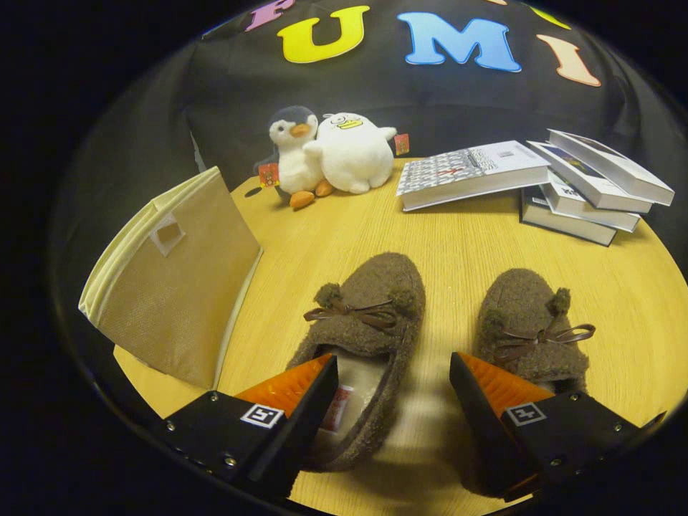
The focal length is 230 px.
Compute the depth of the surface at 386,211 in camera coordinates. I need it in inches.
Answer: Around 14.8 in.
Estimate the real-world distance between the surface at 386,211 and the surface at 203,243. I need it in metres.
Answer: approx 0.280 m
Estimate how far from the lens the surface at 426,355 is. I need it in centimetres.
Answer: Maybe 19.0 cm.
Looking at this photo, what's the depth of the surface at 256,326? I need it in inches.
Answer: Somewhere near 10.7 in.
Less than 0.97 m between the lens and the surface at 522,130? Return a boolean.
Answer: True
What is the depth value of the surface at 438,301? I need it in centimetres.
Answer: About 22.8 cm from the camera.
